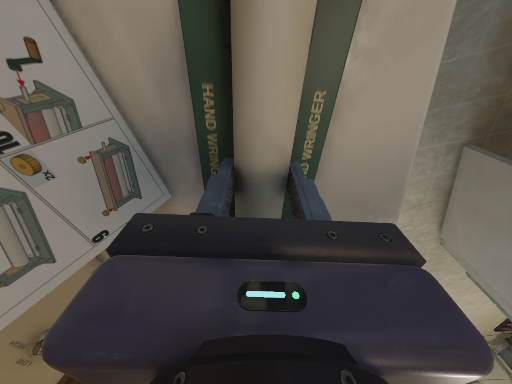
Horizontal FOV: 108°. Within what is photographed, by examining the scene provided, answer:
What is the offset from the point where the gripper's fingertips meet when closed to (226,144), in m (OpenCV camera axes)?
(-0.037, -0.033, 0.043)

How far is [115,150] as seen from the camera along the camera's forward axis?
0.195 m

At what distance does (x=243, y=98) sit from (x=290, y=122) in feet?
0.104

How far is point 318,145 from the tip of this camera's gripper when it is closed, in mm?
83

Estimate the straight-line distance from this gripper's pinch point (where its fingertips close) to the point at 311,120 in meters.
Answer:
0.080

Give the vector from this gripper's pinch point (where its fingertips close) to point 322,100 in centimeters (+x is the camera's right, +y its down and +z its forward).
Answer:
(6.0, -6.9, 1.6)

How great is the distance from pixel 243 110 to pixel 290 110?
2.8 cm

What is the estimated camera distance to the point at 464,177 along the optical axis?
1.206 metres

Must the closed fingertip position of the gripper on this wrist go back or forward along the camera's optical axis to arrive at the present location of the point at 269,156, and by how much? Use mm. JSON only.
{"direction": "back", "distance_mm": 40}

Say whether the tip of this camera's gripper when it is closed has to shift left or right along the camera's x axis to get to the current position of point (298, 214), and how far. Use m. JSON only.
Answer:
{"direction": "right", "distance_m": 0.021}

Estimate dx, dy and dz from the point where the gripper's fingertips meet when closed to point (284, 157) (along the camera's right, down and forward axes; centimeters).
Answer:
(1.5, -0.5, -3.5)

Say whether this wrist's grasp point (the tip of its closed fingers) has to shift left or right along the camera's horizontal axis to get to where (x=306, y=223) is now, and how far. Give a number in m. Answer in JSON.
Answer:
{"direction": "right", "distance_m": 0.017}

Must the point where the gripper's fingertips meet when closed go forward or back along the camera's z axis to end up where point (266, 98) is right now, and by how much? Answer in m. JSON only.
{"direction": "back", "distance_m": 0.060}

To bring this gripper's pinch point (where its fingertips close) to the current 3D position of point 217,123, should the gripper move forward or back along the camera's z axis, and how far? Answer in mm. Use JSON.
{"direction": "forward", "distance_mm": 30}

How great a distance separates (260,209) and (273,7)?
116mm

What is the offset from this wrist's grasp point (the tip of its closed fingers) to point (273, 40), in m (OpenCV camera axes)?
(0.004, -0.053, -0.074)

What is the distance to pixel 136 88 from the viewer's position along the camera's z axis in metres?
0.185

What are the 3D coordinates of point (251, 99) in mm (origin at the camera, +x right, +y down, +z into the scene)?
(-3, -52, 105)

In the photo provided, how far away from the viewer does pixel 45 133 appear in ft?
0.503

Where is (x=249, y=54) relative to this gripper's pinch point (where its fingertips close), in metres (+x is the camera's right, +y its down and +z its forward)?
(-0.007, -0.050, -0.069)
